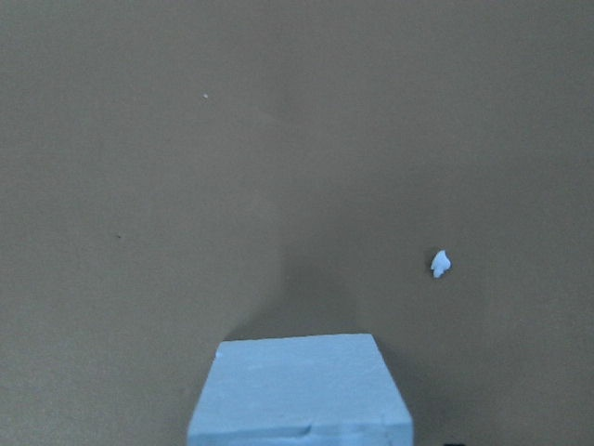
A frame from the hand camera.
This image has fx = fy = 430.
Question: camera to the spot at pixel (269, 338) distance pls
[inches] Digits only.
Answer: 6.7

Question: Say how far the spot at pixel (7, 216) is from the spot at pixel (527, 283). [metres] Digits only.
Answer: 0.203

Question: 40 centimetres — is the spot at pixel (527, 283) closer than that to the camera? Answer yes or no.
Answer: yes

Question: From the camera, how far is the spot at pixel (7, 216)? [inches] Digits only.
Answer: 6.5

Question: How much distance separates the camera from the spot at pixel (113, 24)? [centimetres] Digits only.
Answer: 15.8

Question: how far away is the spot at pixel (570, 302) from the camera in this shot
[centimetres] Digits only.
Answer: 17.1

